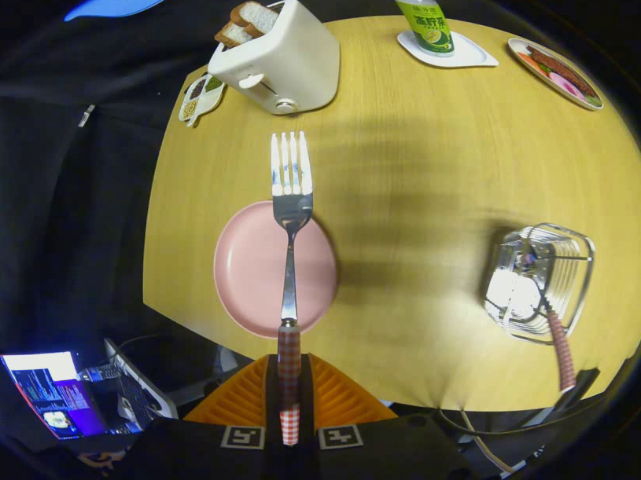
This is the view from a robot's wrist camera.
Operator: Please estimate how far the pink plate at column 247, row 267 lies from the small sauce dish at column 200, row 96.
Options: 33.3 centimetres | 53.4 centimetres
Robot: 53.4 centimetres
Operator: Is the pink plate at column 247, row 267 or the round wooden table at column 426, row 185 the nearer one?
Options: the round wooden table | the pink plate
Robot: the round wooden table
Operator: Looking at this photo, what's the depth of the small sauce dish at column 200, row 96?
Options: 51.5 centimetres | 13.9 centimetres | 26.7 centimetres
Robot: 51.5 centimetres
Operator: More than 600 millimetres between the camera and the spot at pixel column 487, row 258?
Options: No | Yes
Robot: No
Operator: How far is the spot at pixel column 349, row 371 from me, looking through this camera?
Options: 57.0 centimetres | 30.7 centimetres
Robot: 30.7 centimetres
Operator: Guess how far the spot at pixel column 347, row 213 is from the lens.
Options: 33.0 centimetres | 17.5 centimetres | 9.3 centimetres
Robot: 33.0 centimetres
